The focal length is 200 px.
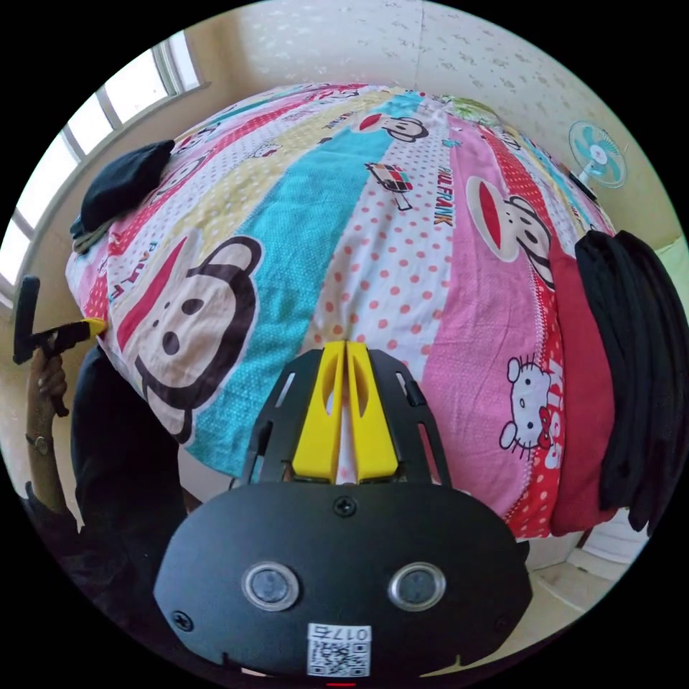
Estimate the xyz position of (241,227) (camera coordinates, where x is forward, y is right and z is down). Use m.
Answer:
(0.197, -0.124, -0.150)

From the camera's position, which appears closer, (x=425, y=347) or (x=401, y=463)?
(x=401, y=463)

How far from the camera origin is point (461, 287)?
0.175 meters

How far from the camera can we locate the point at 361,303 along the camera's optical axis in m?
0.171

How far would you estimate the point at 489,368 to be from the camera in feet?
0.507

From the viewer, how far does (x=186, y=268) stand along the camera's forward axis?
18.0cm

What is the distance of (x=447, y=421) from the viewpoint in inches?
5.72

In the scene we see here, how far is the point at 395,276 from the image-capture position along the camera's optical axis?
0.588 ft

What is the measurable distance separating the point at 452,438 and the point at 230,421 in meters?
0.183

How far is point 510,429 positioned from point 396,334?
0.462 ft

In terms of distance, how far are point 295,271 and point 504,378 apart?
222 mm

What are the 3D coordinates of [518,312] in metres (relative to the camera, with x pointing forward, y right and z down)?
(0.166, 0.189, -0.042)

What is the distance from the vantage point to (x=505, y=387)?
150mm

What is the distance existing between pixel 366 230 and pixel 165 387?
0.856 feet

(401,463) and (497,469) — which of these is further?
(497,469)

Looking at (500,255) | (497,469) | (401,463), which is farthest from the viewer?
(500,255)

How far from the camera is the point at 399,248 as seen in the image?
190 millimetres

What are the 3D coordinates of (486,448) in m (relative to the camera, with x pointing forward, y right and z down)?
(0.136, 0.124, 0.084)

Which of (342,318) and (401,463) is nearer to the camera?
(401,463)

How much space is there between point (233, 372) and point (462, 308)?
0.213 metres

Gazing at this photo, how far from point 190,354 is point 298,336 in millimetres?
105

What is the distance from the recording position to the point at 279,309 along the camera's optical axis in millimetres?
166

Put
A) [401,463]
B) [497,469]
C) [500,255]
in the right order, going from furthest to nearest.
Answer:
[500,255], [497,469], [401,463]
